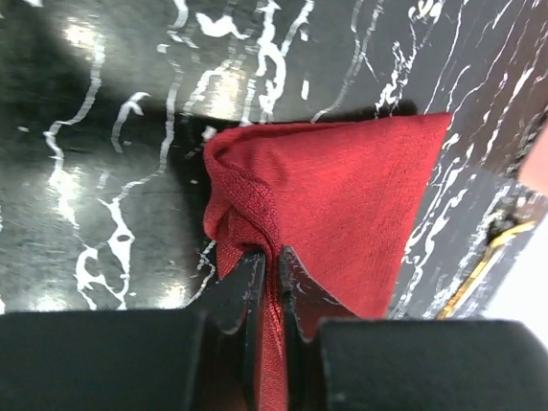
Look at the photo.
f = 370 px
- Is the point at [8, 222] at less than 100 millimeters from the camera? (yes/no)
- no
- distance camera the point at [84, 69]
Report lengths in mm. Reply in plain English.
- 138 millimeters, roughly.
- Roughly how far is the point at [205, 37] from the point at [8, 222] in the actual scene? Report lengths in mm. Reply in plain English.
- They're about 110 millimeters apart.
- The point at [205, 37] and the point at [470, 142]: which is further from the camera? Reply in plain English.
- The point at [470, 142].
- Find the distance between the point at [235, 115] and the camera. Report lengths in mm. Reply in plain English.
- Roughly 185 millimeters from the viewpoint.
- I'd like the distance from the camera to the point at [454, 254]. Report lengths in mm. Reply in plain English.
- The point at [454, 254] sits about 464 millimeters away.
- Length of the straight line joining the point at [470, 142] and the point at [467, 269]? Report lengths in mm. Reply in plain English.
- Looks like 255 millimeters.
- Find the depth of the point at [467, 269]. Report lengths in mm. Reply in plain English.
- I'd estimate 528 millimeters.
